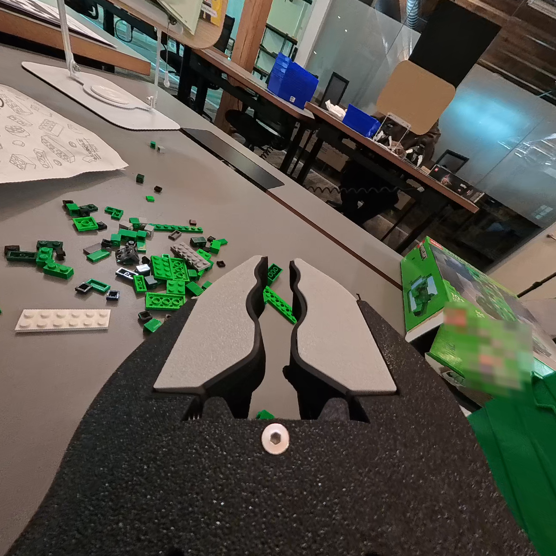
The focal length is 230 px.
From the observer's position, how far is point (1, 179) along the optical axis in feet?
0.65

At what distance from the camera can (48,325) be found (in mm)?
157

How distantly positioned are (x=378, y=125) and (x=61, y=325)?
1.92 m

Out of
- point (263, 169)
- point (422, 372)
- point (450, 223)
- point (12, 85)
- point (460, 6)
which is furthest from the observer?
point (450, 223)

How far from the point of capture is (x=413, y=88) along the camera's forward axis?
1234mm

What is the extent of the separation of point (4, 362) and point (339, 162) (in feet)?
13.48

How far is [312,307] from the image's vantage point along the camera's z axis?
3.55 inches

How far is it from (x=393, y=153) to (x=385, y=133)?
15.6cm

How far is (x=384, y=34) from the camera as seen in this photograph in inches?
110.83

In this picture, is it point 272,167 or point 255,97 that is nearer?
point 272,167

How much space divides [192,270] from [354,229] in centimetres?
44.3

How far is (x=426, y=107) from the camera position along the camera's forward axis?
1250 millimetres

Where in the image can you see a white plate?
[63,320]

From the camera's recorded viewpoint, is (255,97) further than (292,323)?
Yes

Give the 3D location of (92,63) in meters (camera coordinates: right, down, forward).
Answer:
(-0.464, -0.536, 0.583)

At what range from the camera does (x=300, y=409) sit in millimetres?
195

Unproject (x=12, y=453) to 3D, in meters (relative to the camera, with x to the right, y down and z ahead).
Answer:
(-0.132, 0.087, 0.116)

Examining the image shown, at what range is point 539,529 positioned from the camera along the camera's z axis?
0.14 metres

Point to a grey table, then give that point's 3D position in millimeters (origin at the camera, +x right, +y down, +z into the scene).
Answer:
[210, 186], at (-116, -158, 403)
